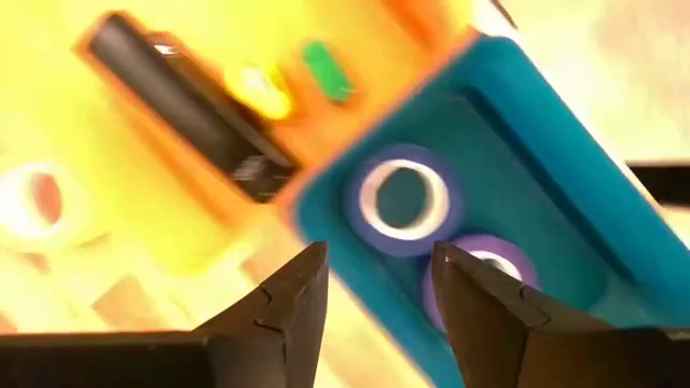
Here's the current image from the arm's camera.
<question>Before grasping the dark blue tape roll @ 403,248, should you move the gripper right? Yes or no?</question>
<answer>Yes.</answer>
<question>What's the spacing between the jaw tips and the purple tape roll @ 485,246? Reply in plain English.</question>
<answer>Straight-line range from the fingertips to the purple tape roll @ 485,246: 0.113 m.</answer>
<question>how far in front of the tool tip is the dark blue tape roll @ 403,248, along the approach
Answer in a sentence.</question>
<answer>The approach-axis offset between the TCP and the dark blue tape roll @ 403,248 is 0.086 m.</answer>
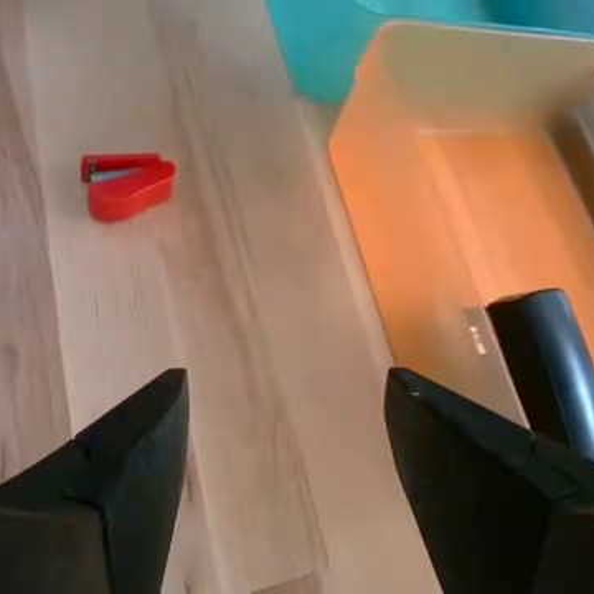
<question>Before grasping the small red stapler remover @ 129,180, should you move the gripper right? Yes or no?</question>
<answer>No.</answer>
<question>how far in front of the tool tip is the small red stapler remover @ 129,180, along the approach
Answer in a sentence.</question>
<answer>The approach-axis offset between the TCP and the small red stapler remover @ 129,180 is 0.131 m.</answer>
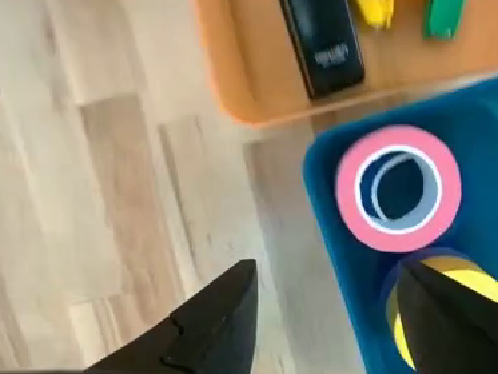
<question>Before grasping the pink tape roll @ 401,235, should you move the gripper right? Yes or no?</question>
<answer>Yes.</answer>
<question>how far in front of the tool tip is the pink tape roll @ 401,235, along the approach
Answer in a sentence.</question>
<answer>The approach-axis offset between the TCP and the pink tape roll @ 401,235 is 0.097 m.</answer>
